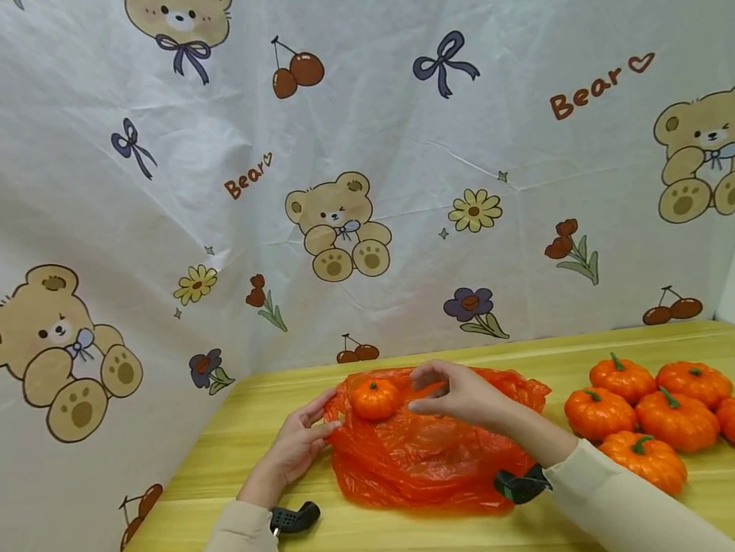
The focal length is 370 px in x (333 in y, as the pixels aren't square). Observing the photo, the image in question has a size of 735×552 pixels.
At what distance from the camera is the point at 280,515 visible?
473 mm

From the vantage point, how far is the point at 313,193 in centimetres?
67.3

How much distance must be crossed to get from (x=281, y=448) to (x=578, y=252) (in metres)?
0.607

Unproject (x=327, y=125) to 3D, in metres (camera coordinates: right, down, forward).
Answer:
(-0.066, -0.279, 0.626)

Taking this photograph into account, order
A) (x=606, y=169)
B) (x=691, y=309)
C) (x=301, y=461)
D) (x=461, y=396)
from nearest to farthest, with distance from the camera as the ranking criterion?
(x=461, y=396) → (x=301, y=461) → (x=606, y=169) → (x=691, y=309)

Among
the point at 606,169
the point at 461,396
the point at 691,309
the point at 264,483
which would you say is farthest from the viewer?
the point at 691,309

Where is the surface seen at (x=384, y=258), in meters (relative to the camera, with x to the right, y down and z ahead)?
(0.034, -0.038, 0.723)

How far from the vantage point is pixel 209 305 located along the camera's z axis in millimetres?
723

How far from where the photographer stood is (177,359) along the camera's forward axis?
2.145 ft

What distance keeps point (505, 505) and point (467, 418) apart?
0.429 feet

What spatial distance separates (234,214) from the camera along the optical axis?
72.3cm

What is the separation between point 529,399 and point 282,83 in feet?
2.161

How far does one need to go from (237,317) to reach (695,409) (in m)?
0.782

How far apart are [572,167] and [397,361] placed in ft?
1.664

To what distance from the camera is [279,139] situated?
65.7 cm

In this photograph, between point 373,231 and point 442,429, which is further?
point 373,231

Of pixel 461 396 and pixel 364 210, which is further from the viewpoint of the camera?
pixel 364 210

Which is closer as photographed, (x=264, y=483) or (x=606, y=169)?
(x=264, y=483)

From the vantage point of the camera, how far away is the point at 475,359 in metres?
0.710

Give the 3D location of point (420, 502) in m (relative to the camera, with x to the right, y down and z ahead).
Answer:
(0.067, 0.315, 0.464)

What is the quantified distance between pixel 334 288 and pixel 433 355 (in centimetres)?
25.1

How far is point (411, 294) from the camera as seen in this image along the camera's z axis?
740 millimetres

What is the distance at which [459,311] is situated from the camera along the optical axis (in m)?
0.742
